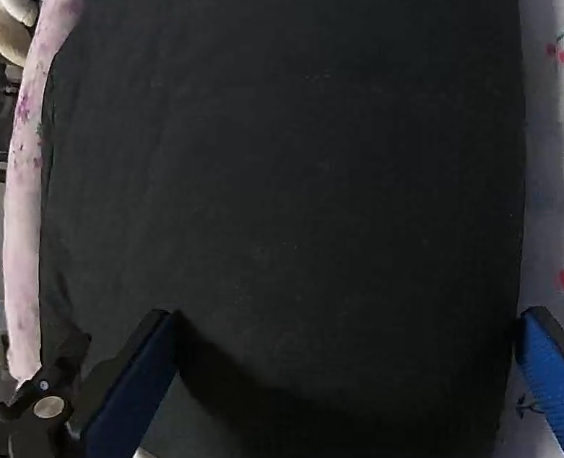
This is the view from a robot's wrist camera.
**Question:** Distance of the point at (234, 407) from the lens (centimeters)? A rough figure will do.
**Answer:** 12 centimeters

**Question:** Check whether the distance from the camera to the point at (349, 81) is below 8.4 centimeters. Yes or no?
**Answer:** no

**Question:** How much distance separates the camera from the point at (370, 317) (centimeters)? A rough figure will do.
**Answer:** 10 centimeters

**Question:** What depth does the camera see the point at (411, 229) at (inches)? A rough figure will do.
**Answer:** 4 inches

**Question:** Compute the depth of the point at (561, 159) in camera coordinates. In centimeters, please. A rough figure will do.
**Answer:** 12 centimeters

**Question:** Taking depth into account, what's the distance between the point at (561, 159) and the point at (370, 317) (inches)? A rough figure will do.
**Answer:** 3 inches

